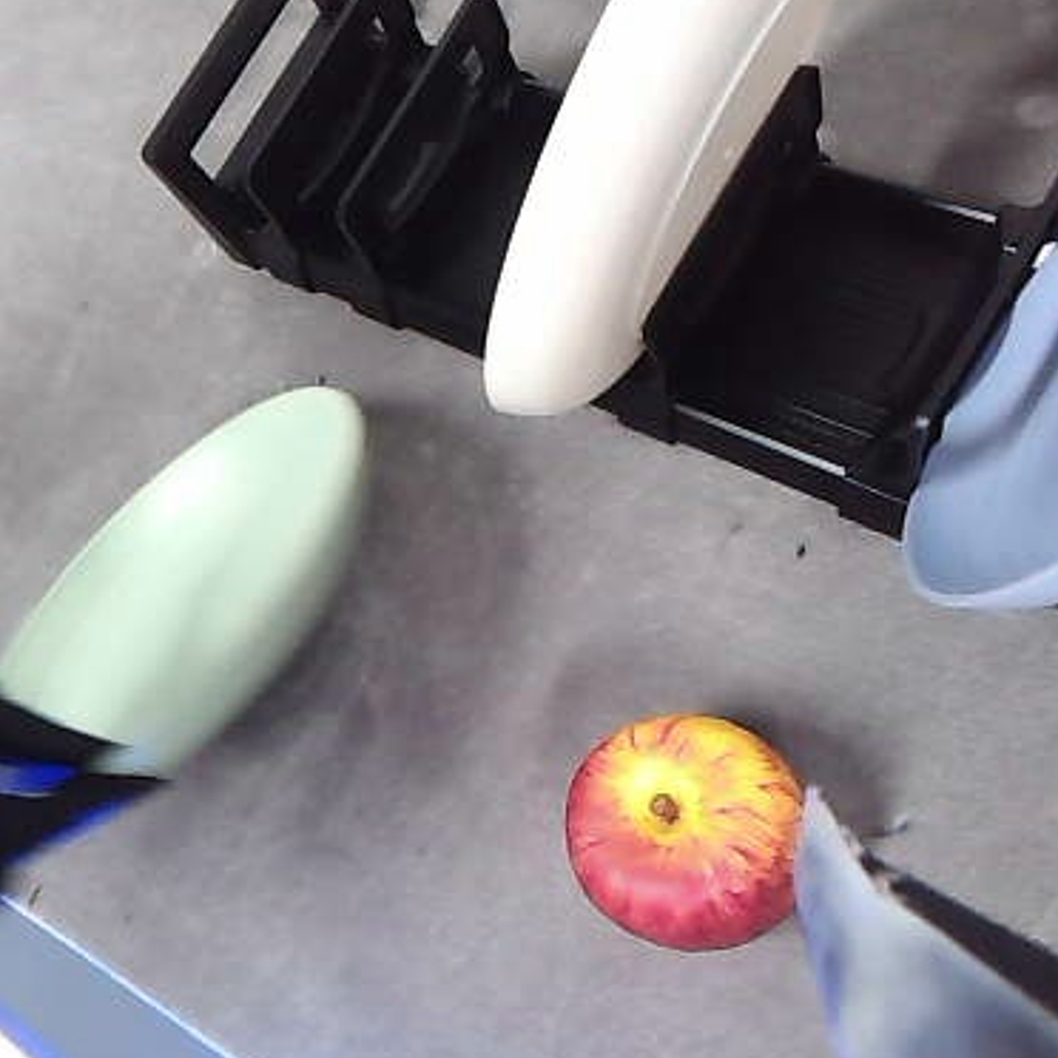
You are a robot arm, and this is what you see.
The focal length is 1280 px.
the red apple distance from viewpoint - 37.5 centimeters
